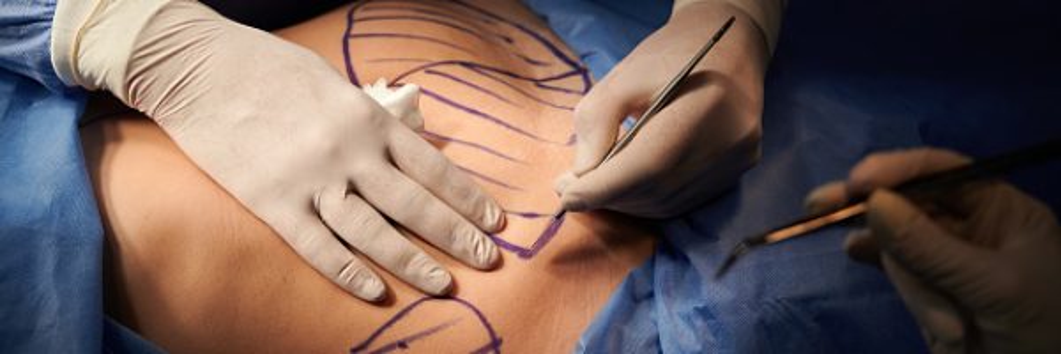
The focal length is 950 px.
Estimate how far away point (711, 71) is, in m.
0.476
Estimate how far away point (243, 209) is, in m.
0.469
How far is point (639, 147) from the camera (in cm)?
45.3
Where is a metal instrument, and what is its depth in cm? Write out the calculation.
Pixel: (660, 100)
Endpoints: (554, 218), (734, 18)
Apparent span = √((734 − 554)² + (218 − 18)²) = 269 px
True span ≈ 13.0 cm
Distance = focal length × true span / apparent span = 950 × 13.0 / 269 = 45.9 cm
